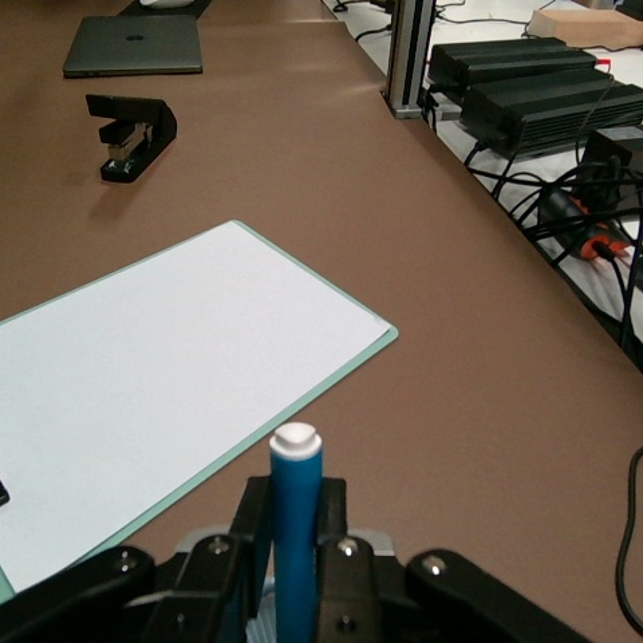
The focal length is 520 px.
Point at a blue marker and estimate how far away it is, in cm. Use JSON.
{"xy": [295, 442], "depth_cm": 15.3}
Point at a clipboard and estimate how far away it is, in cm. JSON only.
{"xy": [107, 398], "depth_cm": 35.7}
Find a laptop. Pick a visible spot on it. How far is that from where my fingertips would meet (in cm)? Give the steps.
Where the fingertips would meet: pixel (298, 512), depth: about 16.4 cm
Laptop: pixel (113, 46), depth: about 88.0 cm
Forward = object depth - fingertip depth = 88.0 - 16.4 = 71.6 cm
Right of the fingertips: about -36.5 cm
Down from the fingertips: about -53.5 cm
Total distance = sqrt(forward^2 + right^2 + down^2) = sqrt(71.6^2 + (-36.5)^2 + (-53.5)^2) = 96.5 cm
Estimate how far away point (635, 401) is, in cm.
38.1
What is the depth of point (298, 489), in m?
0.156
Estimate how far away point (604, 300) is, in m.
0.478
